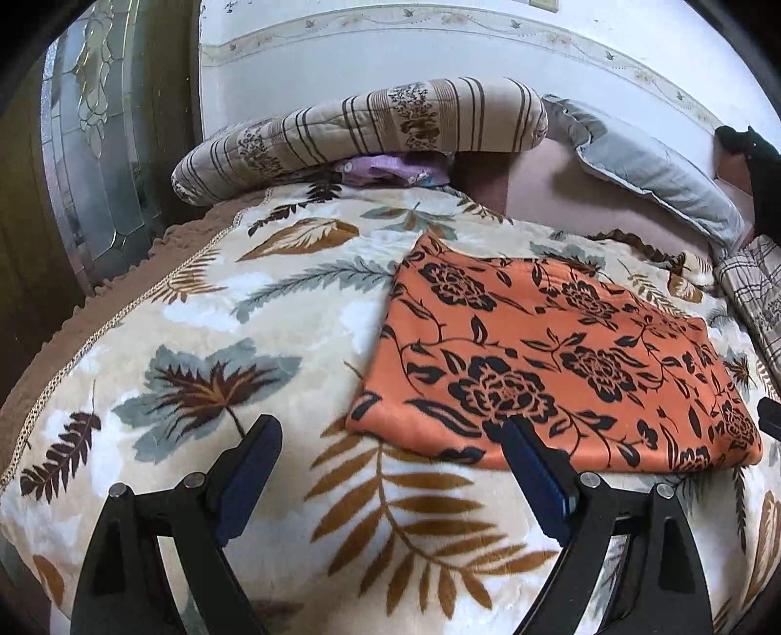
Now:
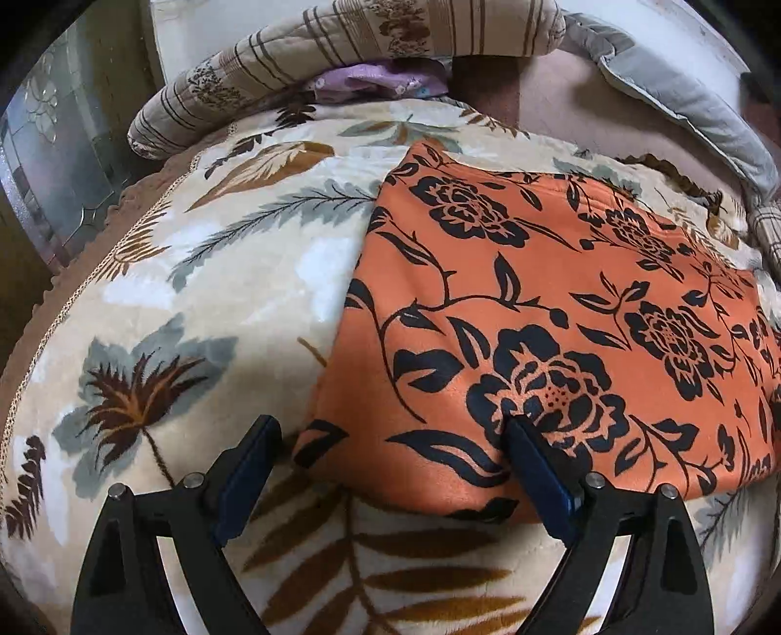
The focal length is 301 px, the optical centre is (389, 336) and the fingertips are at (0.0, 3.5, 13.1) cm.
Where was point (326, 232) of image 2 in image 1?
[358, 296]
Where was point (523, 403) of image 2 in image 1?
[488, 394]
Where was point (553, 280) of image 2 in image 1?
[510, 332]
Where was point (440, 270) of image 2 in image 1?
[436, 323]
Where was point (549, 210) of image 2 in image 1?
[517, 286]
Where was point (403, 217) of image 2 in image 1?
[414, 290]
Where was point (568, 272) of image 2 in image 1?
[522, 327]
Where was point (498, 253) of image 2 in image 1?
[474, 315]
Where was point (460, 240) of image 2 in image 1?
[450, 306]
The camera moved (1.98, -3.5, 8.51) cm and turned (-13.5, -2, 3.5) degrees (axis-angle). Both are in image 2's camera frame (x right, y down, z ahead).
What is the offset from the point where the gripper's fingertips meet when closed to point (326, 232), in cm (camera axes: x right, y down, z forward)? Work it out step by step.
Match in image 1: (358, 296)
Lens distortion: too large to triangulate
Depth ≈ 20.2 cm
Right of the camera ≈ -4.5 cm
Down from the camera ≈ -7.4 cm
From the fingertips = (right, down, depth) − fingertips = (-4.5, -7.4, 20.2) − (0.0, 3.5, 13.1) = (-4.5, -10.9, 7.1) cm
Would the fingertips close on that exact spot? no
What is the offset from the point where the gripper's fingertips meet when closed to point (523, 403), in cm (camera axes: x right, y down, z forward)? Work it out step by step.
Match in image 1: (488, 394)
Lens distortion: small
With the camera's turn undone = (488, 394) rotated by (13.5, 2, -3.5) degrees = (499, 316)
Disparity in y = 316 − 403 = -87 px
Pixels from centre = 316 − 336 = -20 px
Depth = (focal length × move down − pixels from centre × move ahead) / disparity = (301 × (-3.5) − (-20) × 8.51) / (-87) = (-1053.5 − (-170.2)) / (-87) = -883.3 / (-87) = 10.2 cm
Right of the camera ≈ 5.0 cm
Down from the camera ≈ 2.5 cm
From the fingertips = (right, down, depth) − fingertips = (5.0, 2.5, 10.2) − (0.0, 3.5, 13.1) = (5.0, -1.0, -2.9) cm
Would the fingertips close on that exact spot? maybe
